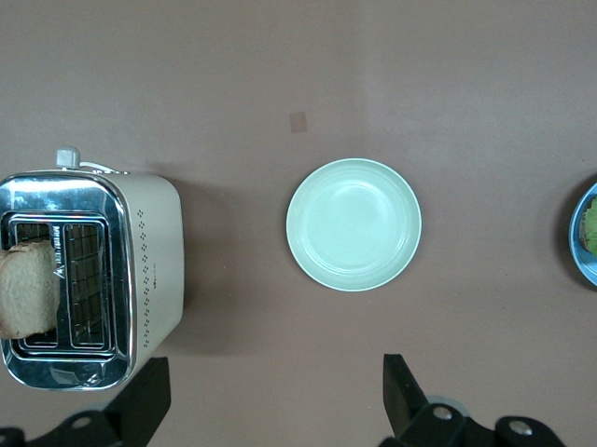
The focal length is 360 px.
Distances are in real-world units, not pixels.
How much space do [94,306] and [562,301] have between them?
2.200 ft

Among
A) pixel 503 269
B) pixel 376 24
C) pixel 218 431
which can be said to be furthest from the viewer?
pixel 218 431

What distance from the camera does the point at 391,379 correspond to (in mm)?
134

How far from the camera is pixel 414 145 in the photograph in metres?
0.542

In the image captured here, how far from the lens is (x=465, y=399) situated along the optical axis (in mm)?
590

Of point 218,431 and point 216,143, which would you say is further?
point 218,431

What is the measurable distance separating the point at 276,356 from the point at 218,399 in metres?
0.125

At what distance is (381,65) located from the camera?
528 mm

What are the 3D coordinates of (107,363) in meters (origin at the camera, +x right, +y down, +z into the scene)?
(-0.217, 0.153, 0.401)

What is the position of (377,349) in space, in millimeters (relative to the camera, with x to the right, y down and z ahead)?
(122, 197, 582)

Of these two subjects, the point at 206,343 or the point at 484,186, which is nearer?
the point at 484,186

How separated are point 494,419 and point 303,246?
0.433 meters

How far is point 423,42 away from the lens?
523 millimetres

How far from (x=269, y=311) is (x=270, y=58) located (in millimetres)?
386

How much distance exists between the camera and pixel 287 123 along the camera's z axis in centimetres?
54.0

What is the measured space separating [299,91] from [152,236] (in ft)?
0.962

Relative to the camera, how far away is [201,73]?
0.533 meters

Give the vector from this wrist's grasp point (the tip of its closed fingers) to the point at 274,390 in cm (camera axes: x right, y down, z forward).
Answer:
(-3.4, 20.7, 43.0)

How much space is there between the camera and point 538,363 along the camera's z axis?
22.86 inches

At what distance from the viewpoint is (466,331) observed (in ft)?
1.888

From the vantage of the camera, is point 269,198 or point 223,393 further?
point 223,393

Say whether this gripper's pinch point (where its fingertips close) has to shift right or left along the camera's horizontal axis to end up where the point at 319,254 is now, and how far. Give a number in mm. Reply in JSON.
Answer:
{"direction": "right", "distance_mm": 38}

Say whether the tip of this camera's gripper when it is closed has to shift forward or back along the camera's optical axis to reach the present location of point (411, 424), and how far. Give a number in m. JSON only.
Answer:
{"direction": "back", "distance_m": 0.061}

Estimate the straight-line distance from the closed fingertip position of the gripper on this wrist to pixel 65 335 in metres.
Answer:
0.349

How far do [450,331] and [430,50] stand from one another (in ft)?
1.418

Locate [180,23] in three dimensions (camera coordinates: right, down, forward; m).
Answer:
(-0.177, -0.299, 0.525)

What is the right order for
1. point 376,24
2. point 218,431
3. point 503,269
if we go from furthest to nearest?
point 218,431 → point 503,269 → point 376,24
